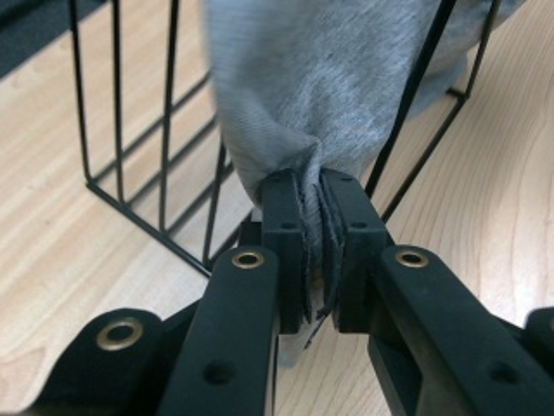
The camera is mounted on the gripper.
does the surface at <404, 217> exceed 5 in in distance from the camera yes
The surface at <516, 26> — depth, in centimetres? 28.2 cm
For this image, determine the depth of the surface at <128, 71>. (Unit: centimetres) 28.1 cm
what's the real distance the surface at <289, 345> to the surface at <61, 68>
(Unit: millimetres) 265 mm
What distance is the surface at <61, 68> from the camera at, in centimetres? 28.6 cm
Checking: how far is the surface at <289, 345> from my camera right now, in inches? 7.0 in
